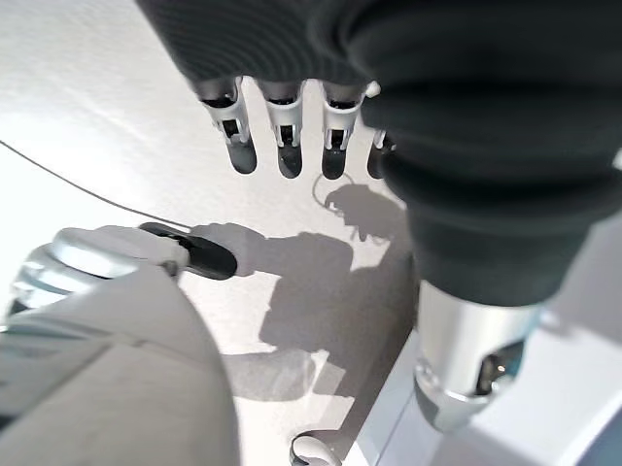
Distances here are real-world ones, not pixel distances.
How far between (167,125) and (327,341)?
603 mm

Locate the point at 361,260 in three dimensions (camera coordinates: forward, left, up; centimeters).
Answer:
(77.8, -14.3, -0.6)

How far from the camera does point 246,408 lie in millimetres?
732

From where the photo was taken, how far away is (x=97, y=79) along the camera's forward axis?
0.539 metres

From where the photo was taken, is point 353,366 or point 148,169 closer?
point 148,169

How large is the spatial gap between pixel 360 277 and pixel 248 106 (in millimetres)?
479

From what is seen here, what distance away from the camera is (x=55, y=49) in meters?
0.516

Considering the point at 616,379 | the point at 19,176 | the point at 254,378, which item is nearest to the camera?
the point at 616,379

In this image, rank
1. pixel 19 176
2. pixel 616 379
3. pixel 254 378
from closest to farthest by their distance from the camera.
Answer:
pixel 616 379, pixel 19 176, pixel 254 378

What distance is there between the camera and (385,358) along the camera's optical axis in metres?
0.828

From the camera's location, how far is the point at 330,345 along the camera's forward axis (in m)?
0.779

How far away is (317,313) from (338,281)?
0.323ft

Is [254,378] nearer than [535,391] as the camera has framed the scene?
No

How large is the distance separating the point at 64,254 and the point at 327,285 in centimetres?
57.6

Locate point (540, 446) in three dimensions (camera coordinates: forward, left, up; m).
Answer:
(0.390, -0.302, -0.242)

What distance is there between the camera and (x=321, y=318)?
0.762 meters

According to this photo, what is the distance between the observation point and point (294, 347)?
751mm

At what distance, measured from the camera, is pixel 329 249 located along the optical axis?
2.448ft

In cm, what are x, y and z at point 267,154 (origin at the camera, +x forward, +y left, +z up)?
(66.5, 8.6, 23.0)

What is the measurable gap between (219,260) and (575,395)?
2.000 ft

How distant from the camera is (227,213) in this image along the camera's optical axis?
2.134 feet

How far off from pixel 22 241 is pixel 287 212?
49.1 centimetres
